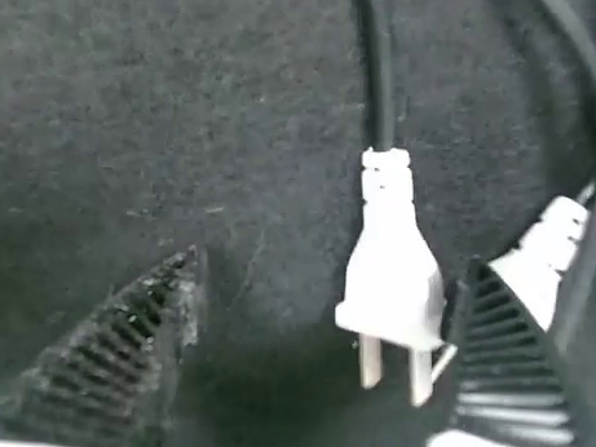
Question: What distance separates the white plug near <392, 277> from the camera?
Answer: 13.8 cm

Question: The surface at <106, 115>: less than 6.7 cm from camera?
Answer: no

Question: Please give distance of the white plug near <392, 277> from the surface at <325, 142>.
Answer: 3.4 cm

